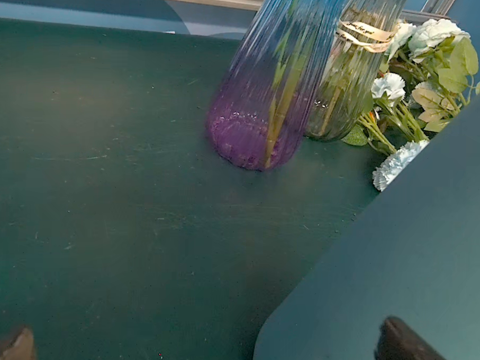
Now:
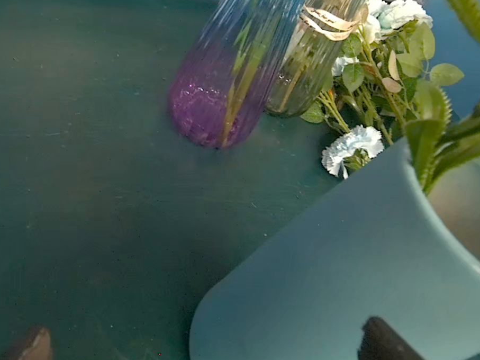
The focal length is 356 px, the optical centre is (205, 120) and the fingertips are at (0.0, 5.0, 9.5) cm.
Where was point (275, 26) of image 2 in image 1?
[314, 34]
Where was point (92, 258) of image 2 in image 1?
[136, 281]
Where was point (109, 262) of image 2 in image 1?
[154, 286]
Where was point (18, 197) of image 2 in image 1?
[57, 219]
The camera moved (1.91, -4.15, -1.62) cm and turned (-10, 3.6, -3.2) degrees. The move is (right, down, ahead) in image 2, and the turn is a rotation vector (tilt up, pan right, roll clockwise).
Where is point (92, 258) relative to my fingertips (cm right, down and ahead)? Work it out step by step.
In image 1: (136, 281)
Lens distortion: small
Without the rotation = (136, 281) rotated by (10, -3.6, 3.2) degrees = (110, 208)
Parallax in y = 208 - 258 = -50 px
Pixels from centre = 208 - 120 = 88 px
Depth = (focal length × move down - pixels from centre × move ahead) / parallax = (356 × (-4.15) - 88 × (-1.62)) / (-50) = (-1477.4 - (-142.56)) / (-50) = -1334.84 / (-50) = 26.7 cm
Right of the camera ≈ -8.5 cm
Down from the camera ≈ 9.6 cm
Offset = (right, down, depth) - fingertips = (-8.5, 9.6, 26.7) - (0.0, 5.0, 9.5) = (-8.5, 4.6, 17.2) cm
Between the fingers? no
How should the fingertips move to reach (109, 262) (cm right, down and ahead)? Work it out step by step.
In image 1: (154, 286)
Lens distortion: small
Without the rotation = (154, 286) rotated by (10, -3.6, 3.2) degrees = (128, 213)
Parallax in y = 213 - 262 = -49 px
Pixels from centre = 213 - 120 = 93 px
Depth = (focal length × move down - pixels from centre × move ahead) / parallax = (356 × (-4.15) - 93 × (-1.62)) / (-49) = (-1477.4 - (-150.66)) / (-49) = -1326.74 / (-49) = 27.1 cm
Right of the camera ≈ -7.3 cm
Down from the camera ≈ 10.1 cm
Offset = (right, down, depth) - fingertips = (-7.3, 10.1, 27.1) - (0.0, 5.0, 9.5) = (-7.3, 5.1, 17.6) cm
Between the fingers? no
